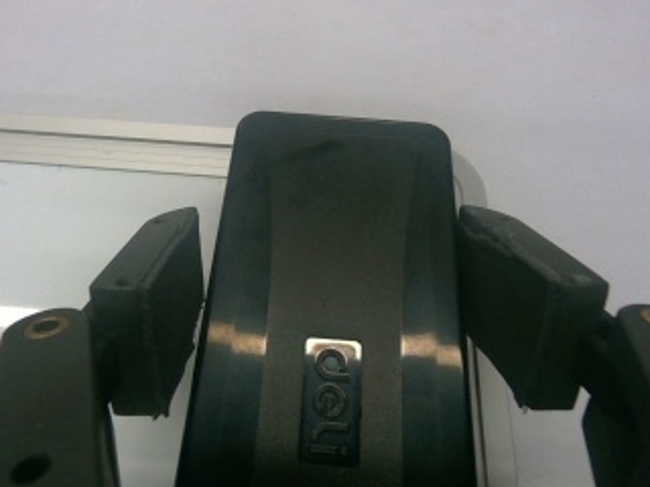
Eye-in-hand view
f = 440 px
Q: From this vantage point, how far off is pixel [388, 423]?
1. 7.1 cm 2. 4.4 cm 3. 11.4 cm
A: 1.
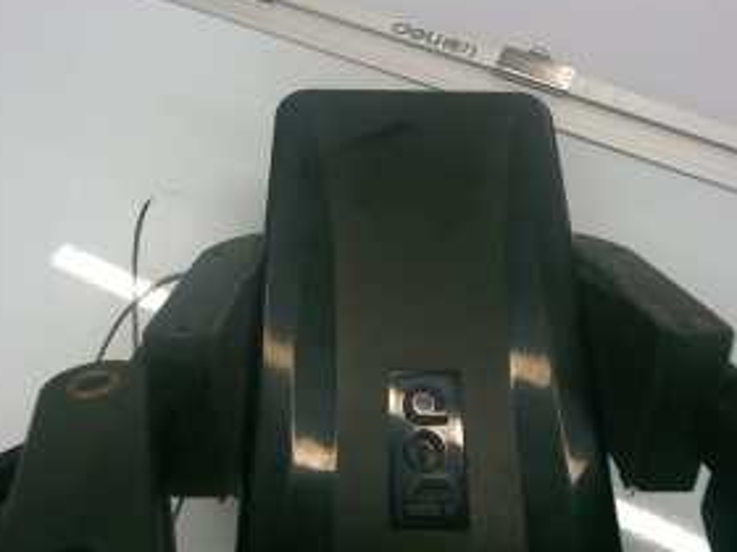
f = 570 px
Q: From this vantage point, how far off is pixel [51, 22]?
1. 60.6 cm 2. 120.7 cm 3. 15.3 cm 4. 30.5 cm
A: 3.
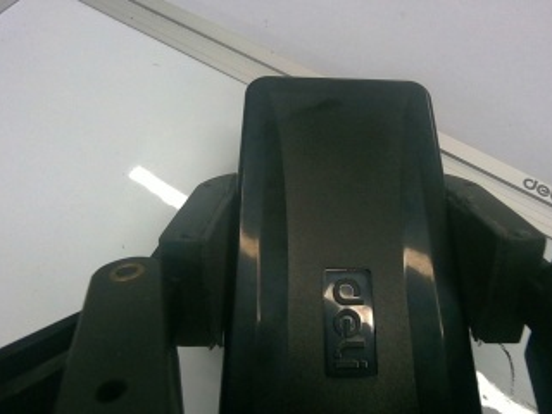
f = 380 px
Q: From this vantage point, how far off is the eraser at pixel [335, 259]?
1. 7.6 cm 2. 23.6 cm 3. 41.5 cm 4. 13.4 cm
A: 1.
